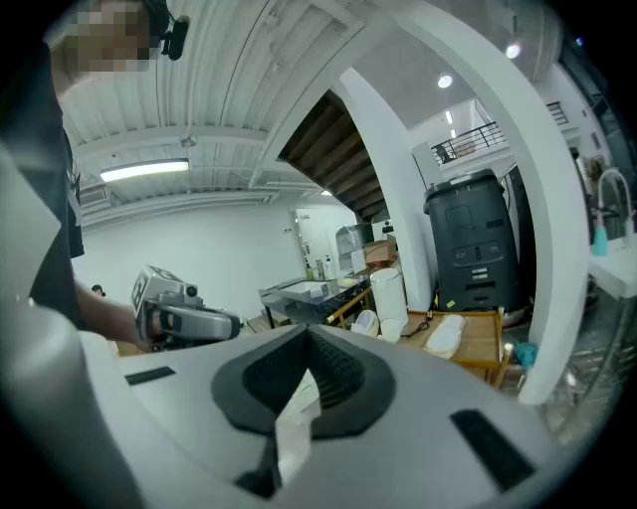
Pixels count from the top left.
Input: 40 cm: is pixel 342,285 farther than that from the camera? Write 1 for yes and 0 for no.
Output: 1
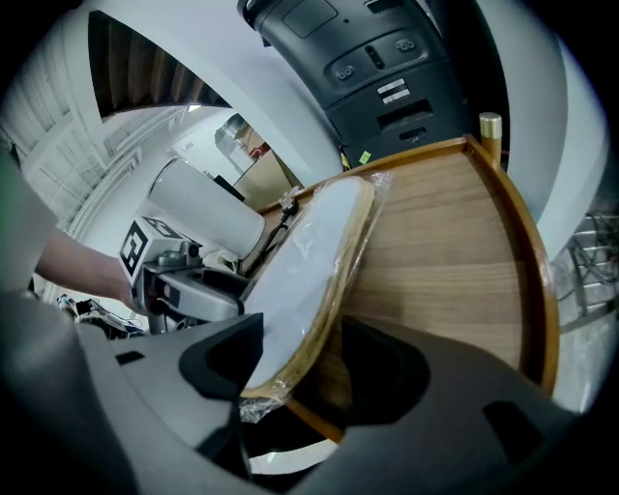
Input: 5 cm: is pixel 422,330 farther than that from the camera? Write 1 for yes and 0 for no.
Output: 1
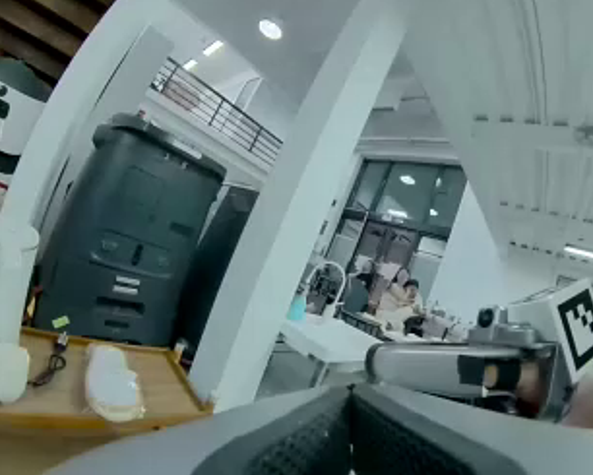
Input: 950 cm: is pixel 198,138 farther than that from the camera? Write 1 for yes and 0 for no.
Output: 0
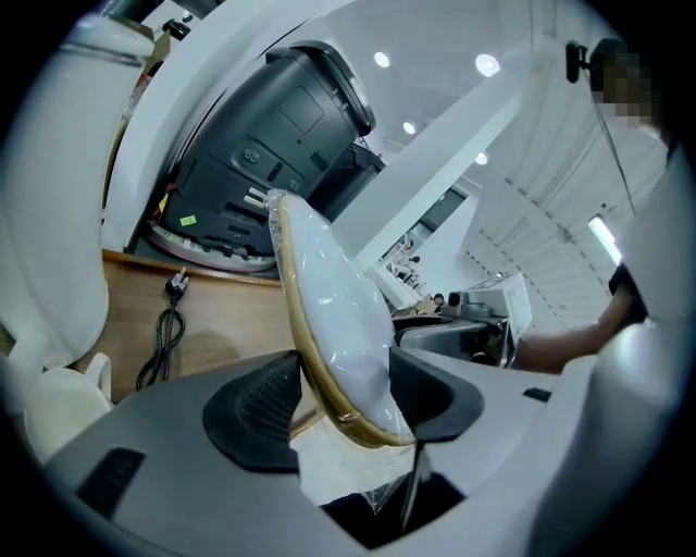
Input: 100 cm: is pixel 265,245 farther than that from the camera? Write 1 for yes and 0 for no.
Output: 0
